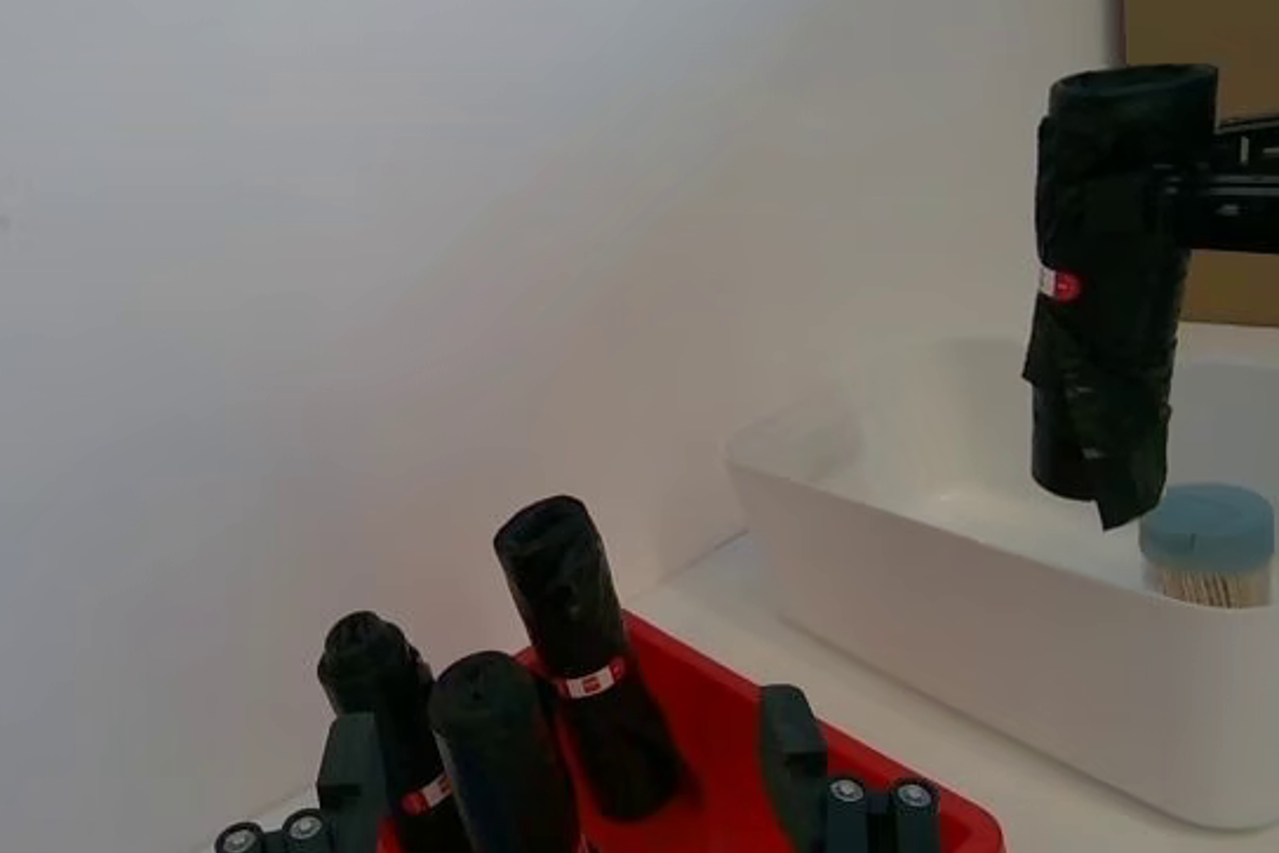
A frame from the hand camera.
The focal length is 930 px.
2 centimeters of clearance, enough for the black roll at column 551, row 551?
nope
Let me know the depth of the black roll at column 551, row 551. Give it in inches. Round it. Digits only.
15
